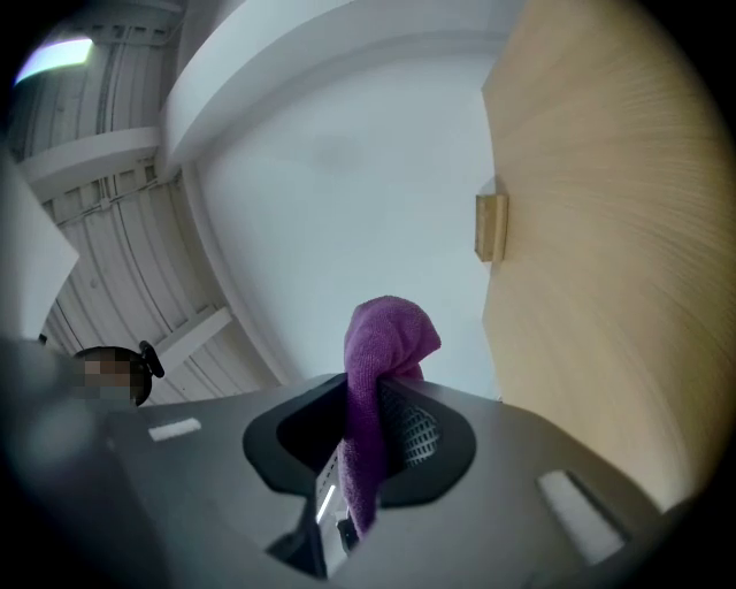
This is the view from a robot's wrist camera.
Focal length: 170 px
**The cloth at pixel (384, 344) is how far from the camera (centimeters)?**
around 9.9cm

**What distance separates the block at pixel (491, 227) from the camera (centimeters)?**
around 49.2cm

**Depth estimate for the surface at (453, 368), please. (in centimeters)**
around 99.1cm

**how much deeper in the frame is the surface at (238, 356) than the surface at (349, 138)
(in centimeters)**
around 95.5cm

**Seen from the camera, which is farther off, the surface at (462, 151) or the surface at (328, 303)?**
the surface at (328, 303)

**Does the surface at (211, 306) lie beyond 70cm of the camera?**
yes

